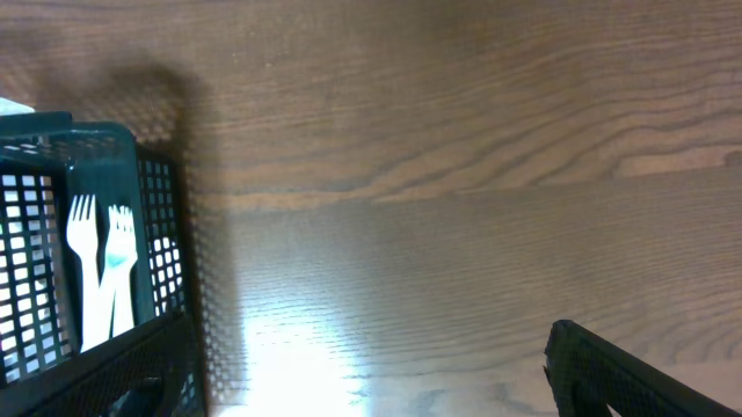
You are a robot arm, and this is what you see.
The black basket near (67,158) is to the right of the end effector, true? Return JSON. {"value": false}
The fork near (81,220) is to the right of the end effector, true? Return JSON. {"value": false}
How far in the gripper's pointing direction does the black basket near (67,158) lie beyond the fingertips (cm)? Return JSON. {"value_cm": 23.5}
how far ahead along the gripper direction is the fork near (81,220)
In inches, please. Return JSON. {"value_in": 8.9}
